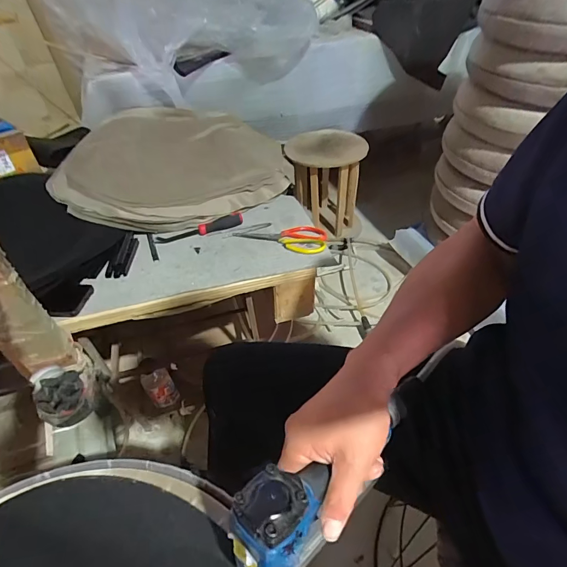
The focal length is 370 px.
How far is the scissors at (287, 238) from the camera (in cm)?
81.4
